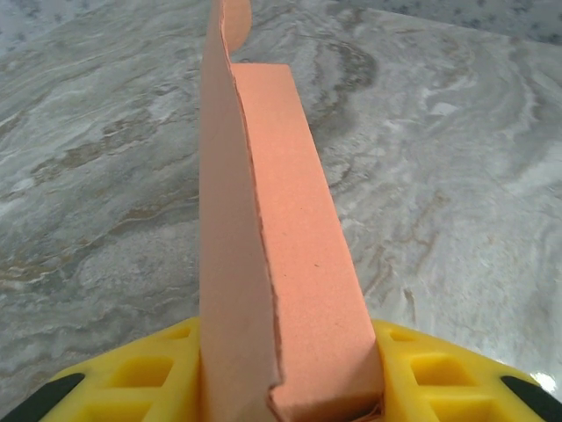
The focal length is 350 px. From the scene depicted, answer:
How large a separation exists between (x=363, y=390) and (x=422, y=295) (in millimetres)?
184

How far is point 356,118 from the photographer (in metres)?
0.352

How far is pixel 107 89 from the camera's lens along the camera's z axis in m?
0.370

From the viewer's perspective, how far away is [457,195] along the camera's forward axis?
290 millimetres

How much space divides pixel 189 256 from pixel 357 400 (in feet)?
0.646

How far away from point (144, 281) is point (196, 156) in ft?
0.408

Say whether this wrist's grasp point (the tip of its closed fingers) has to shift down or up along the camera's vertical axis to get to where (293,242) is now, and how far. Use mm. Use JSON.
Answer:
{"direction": "up", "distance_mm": 27}

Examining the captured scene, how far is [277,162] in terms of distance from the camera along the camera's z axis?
0.365 ft

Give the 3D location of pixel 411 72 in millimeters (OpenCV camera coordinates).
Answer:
(152, -168, 414)

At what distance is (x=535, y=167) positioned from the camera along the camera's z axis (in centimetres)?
31.6

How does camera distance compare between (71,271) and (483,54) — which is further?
(483,54)

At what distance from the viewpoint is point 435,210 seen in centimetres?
27.8

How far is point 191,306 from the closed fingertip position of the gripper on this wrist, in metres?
0.144

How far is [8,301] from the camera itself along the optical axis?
219mm

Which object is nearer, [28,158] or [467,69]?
[28,158]

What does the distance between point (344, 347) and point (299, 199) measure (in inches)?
1.74

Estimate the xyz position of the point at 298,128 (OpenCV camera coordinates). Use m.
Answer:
(0.005, -0.031, 0.128)

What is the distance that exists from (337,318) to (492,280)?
0.214 m

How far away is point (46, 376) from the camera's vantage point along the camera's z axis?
192mm

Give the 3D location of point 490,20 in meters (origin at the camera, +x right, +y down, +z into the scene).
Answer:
(0.325, -0.302, 0.540)

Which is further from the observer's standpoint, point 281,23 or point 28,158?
point 281,23

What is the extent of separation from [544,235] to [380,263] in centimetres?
13.8

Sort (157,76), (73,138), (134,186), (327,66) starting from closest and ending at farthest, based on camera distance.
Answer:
1. (134,186)
2. (73,138)
3. (157,76)
4. (327,66)

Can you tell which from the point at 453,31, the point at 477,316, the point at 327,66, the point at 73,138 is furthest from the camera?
the point at 453,31

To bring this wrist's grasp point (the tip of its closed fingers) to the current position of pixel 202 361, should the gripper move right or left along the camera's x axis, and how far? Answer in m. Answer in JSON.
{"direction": "left", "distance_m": 0.019}

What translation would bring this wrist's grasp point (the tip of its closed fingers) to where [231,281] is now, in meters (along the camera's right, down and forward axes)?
(-0.014, -0.018, -0.011)

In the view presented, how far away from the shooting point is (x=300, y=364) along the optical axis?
0.216 feet
